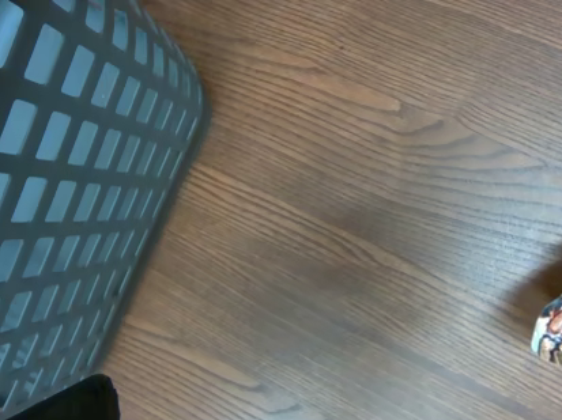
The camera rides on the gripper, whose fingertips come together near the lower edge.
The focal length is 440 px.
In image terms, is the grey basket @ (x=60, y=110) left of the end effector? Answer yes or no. Yes
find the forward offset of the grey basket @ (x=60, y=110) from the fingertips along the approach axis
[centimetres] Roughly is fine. 17 centimetres
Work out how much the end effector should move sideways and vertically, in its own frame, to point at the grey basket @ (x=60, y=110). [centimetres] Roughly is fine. Left: 15 centimetres, up: 3 centimetres
